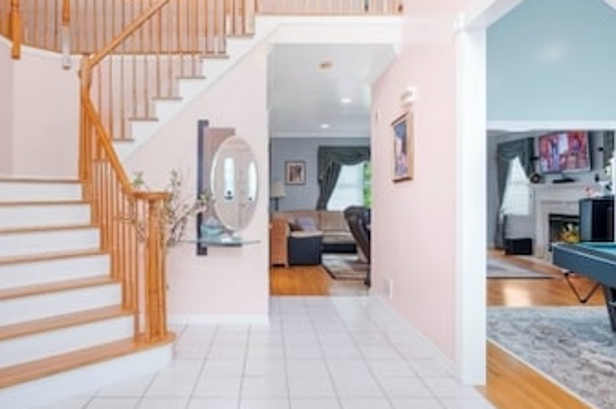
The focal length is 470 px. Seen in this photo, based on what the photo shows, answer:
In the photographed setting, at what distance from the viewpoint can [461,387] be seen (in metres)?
3.11

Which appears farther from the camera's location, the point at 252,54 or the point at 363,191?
the point at 363,191

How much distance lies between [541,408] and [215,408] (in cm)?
188

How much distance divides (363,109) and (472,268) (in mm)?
5018

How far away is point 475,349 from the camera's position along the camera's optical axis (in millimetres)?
3170

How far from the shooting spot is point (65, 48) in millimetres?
4744

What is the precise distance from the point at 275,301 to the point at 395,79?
2.74 metres

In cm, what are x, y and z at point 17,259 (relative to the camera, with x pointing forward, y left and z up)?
(308, 202, -38)

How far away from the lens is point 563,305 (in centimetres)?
553

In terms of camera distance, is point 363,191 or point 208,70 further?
point 363,191

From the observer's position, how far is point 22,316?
2.90 meters

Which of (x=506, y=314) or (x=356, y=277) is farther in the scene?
(x=356, y=277)

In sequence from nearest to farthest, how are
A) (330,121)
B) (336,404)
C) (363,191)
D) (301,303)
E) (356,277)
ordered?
(336,404) < (301,303) < (356,277) < (330,121) < (363,191)

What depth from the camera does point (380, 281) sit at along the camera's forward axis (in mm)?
5397

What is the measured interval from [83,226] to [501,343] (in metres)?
3.55

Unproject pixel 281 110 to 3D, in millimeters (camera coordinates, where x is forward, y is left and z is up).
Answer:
(7618, 474, 1538)

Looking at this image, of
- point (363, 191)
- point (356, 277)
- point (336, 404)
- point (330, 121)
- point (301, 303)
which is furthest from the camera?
point (363, 191)

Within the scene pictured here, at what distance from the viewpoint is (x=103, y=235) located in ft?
12.1

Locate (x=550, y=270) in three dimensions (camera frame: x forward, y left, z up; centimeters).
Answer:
(804, -387, -105)

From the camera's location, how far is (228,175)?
4489 mm

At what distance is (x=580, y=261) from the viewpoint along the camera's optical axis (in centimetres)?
402

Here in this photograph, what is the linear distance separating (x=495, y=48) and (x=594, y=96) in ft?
4.37

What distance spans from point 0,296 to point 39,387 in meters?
0.66
